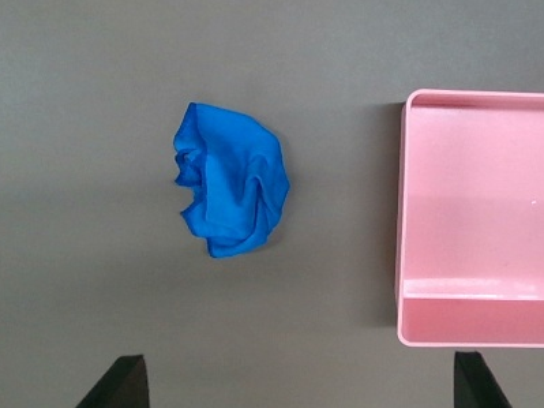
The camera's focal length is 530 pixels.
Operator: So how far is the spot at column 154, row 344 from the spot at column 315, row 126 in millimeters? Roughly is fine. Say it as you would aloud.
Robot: Three hundred fourteen millimetres.
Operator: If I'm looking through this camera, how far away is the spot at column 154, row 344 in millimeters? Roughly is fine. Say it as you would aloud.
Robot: Six hundred forty-two millimetres.
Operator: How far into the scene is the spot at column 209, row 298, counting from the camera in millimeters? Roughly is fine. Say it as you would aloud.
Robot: Six hundred twenty-four millimetres.
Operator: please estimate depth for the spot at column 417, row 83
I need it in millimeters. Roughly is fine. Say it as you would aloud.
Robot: Five hundred forty-nine millimetres.
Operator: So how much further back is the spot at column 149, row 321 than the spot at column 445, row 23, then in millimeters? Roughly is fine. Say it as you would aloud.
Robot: One hundred two millimetres.
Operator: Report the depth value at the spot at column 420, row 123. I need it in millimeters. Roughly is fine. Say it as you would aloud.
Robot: Five hundred fifty-five millimetres.
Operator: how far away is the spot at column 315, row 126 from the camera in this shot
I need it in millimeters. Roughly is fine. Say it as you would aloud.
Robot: Five hundred seventy-three millimetres.
